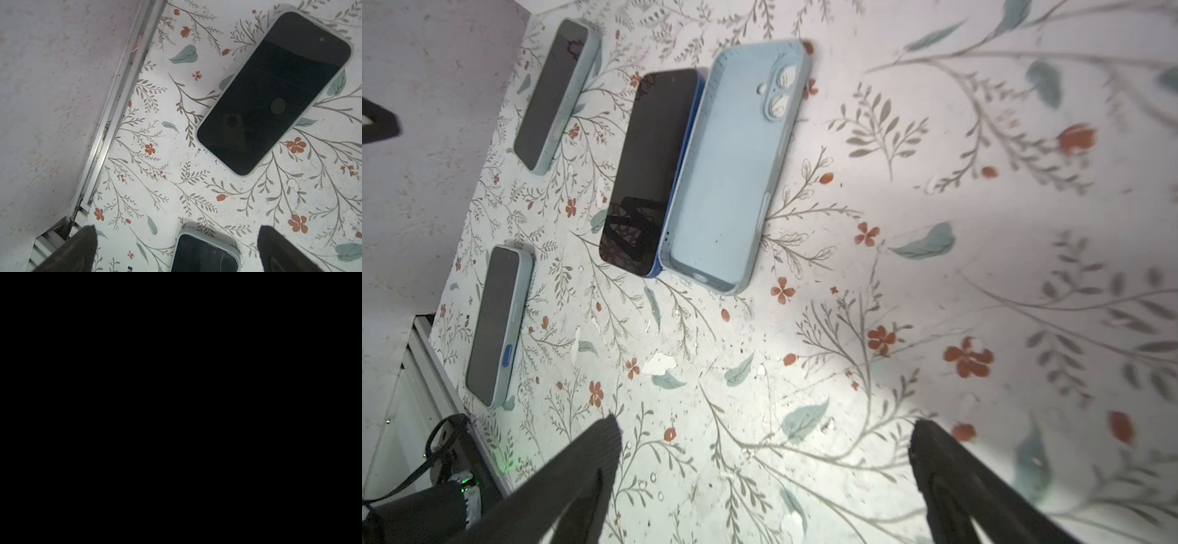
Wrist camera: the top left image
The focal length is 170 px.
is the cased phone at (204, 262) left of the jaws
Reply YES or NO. NO.
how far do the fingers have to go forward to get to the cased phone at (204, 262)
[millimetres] About 56 mm.
